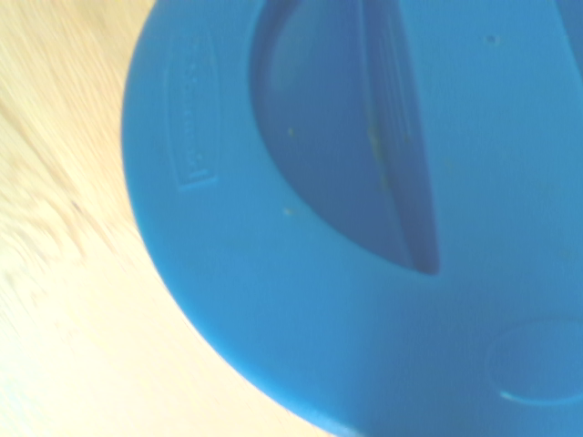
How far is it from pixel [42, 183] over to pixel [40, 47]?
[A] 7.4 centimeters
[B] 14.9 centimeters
A

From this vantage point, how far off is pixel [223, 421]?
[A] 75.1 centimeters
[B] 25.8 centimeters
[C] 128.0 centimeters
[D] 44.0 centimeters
D

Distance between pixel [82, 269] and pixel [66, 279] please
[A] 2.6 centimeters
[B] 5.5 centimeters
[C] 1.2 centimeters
C

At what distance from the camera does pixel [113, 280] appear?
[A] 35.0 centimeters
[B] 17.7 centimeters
A

